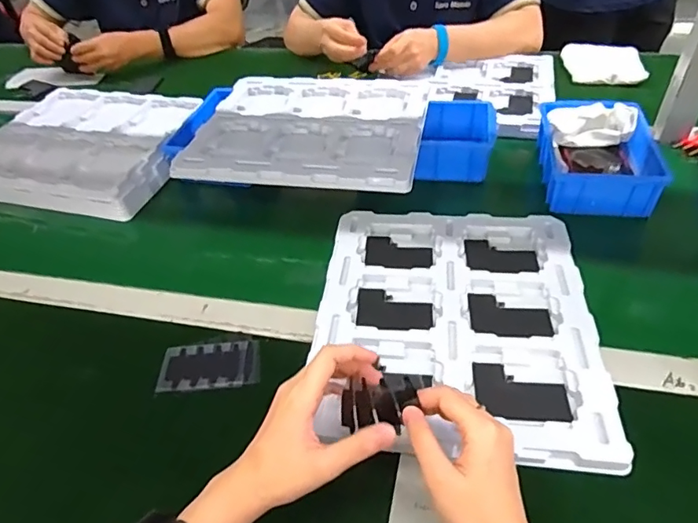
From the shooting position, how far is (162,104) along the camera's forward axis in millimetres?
872

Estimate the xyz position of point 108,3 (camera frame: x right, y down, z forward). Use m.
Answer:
(-0.616, -0.660, 1.277)

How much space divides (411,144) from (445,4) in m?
0.534

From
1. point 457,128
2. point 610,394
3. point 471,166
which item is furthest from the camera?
point 457,128

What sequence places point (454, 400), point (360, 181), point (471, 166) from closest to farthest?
point (454, 400), point (360, 181), point (471, 166)

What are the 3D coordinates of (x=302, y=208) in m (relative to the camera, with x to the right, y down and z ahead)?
(-0.072, -0.082, 0.773)

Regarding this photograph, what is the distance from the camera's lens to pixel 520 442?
41.0 cm

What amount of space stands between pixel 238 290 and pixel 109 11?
92.4 centimetres

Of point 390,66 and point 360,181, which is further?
point 390,66

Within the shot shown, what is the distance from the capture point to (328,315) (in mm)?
517

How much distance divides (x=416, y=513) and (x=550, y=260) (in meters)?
0.312

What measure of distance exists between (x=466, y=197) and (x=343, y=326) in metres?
0.349

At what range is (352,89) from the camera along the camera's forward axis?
770 mm

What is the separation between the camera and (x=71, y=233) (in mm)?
719

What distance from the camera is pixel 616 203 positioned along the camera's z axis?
0.612 meters

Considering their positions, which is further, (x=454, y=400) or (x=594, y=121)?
(x=594, y=121)

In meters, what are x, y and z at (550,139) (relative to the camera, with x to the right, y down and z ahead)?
(0.274, -0.166, 0.680)

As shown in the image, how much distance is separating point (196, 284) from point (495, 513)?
63.9 cm

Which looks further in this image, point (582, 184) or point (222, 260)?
point (222, 260)

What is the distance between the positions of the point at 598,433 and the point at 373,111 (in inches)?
20.25

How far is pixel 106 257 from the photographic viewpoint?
766 mm

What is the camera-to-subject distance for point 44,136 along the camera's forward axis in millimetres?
815

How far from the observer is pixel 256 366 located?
0.500 m
